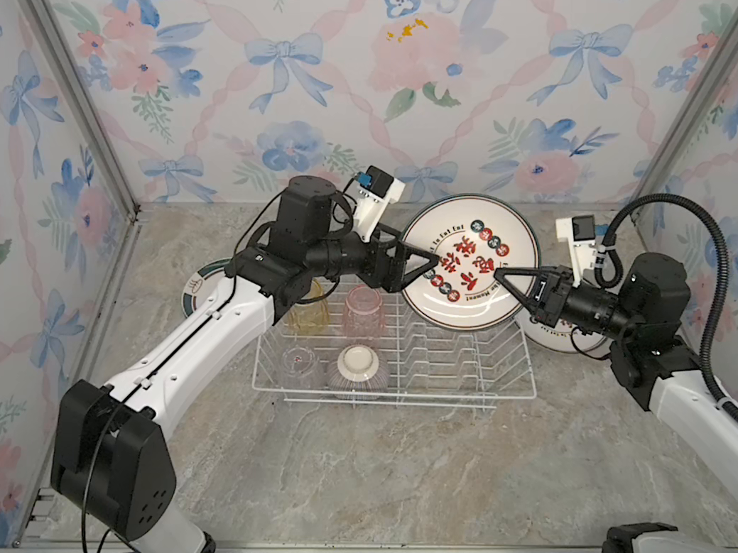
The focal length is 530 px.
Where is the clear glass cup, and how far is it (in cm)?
(297, 360), 86.1 cm
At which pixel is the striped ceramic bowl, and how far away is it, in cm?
(358, 363), 89.3 cm
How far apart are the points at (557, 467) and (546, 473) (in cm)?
2.2
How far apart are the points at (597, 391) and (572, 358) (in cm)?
7.1
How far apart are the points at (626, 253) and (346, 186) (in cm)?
77.0
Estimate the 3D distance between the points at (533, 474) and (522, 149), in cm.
66.2
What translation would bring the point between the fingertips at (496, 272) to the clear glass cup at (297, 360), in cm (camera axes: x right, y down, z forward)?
-29.3, 14.4, 10.8
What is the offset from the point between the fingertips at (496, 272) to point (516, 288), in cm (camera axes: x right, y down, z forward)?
2.4, 2.1, -1.5
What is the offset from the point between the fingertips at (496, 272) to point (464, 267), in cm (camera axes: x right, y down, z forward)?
-4.5, -0.8, -0.3
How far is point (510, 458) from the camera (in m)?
0.876
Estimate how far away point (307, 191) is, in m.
0.609
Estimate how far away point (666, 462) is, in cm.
87.1
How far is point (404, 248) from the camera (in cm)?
66.1
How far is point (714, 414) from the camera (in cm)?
52.6
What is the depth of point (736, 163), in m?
0.957
